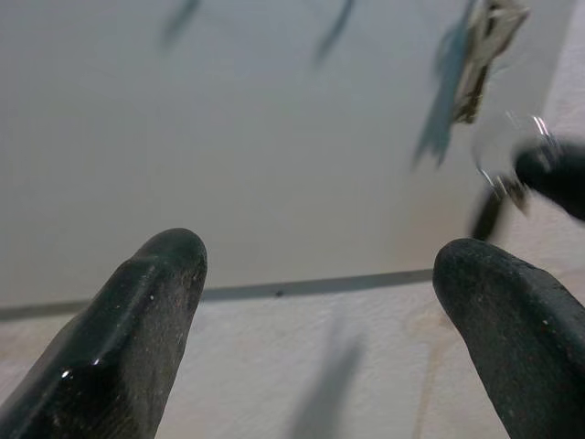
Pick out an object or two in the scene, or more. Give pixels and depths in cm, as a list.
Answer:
- hanging keys [483, 54]: 18.4 cm

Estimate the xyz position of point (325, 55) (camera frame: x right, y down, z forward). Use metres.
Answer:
(0.013, -0.076, 0.170)

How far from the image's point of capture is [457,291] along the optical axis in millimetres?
91

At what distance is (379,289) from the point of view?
233 mm

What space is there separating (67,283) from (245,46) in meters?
0.134

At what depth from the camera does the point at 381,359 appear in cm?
25.5

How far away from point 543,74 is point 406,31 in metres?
0.097

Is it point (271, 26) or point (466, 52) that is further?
point (466, 52)

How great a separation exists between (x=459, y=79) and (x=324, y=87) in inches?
3.05

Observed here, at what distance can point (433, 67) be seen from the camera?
0.620 feet

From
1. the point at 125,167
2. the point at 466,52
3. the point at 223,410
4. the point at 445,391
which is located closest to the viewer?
the point at 125,167

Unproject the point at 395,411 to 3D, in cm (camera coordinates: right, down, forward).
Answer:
(7.4, 14.5, 27.9)

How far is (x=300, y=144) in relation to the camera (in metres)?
0.181

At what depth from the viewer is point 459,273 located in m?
0.091

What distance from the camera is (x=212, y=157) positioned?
16.9 cm

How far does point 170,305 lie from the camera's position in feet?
0.246

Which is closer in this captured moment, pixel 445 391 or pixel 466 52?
pixel 466 52

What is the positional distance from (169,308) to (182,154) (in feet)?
0.342
